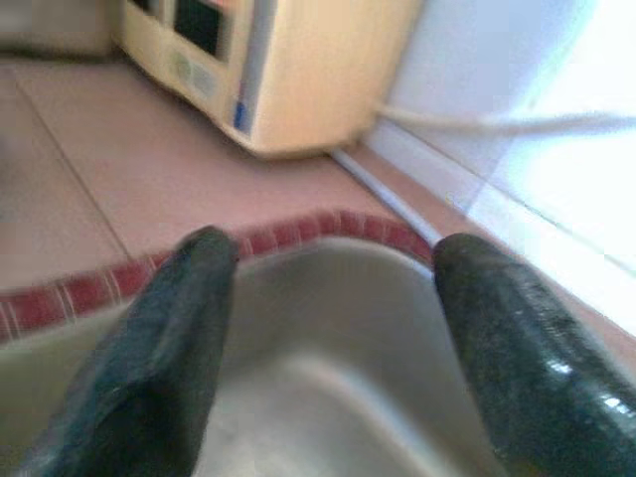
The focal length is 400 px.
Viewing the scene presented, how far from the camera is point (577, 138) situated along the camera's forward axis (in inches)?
11.07

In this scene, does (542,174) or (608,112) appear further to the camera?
(542,174)

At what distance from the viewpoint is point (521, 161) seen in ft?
1.019

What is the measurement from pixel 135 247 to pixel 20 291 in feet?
0.180

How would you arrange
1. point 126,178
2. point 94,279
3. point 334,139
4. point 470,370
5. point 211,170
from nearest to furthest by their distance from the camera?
point 470,370
point 94,279
point 126,178
point 211,170
point 334,139

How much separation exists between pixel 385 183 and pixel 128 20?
0.886 feet

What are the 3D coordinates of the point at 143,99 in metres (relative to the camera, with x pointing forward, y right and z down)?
(0.343, -0.152, -0.116)

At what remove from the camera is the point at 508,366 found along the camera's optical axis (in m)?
0.064

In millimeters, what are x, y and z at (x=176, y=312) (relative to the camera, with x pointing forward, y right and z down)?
(63, -23, 13)

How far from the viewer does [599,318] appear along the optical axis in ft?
0.941

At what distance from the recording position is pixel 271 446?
0.968 feet

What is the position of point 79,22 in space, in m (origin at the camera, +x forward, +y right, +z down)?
(0.336, -0.205, -0.181)

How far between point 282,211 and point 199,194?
0.057m

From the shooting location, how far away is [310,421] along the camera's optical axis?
317 millimetres

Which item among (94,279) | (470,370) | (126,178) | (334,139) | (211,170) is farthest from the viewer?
(334,139)

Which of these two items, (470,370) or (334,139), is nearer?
(470,370)

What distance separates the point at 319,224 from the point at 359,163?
0.375ft

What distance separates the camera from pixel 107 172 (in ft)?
0.824

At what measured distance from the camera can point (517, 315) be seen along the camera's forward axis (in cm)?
6.4

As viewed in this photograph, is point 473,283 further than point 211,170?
No

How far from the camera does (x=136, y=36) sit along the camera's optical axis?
0.342 meters

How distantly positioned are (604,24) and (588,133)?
0.231 ft

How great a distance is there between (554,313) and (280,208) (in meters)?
0.228
